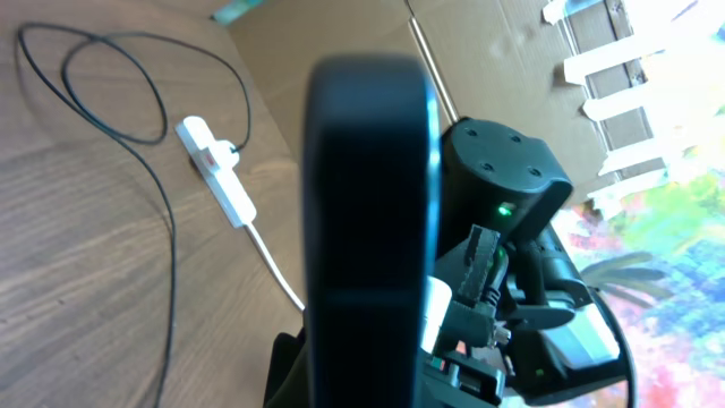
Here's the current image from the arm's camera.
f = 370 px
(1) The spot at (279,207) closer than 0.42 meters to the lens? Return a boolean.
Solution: False
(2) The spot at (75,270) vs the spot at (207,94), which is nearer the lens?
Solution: The spot at (75,270)
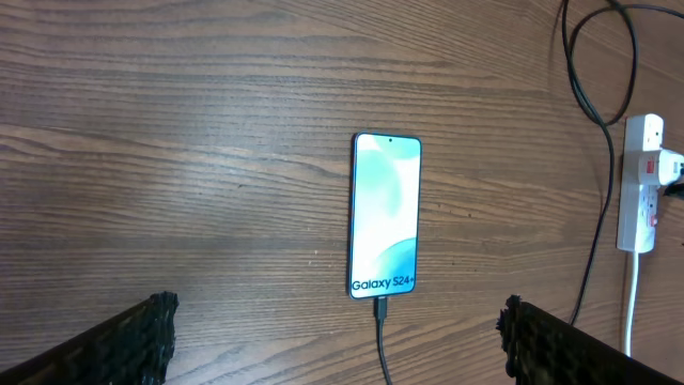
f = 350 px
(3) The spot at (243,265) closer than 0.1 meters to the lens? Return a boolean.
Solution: False
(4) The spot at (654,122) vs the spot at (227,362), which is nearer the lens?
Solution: The spot at (227,362)
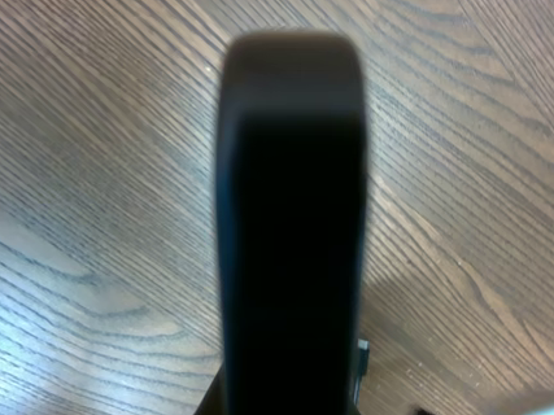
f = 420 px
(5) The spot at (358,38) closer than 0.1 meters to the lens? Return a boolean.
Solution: False
